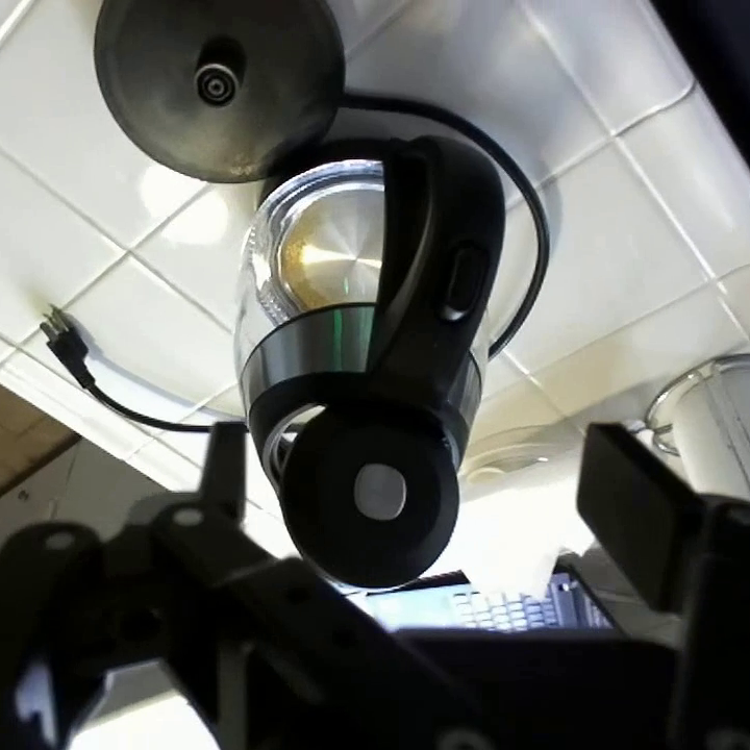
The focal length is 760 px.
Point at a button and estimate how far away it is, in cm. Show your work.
Pixel: (467, 279)
Edge pixels: (458, 320), (473, 244)
Size in pixels = sqrt((473 - 458)^2 + (320 - 244)^2) = 77 px
Actual size: about 3.7 cm
Depth = focal length * actual size / size in pixels = 760 * 3.7 / 77 = 36.5 cm
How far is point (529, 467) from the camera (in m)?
0.693
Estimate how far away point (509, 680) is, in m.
0.088
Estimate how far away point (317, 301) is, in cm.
52.2
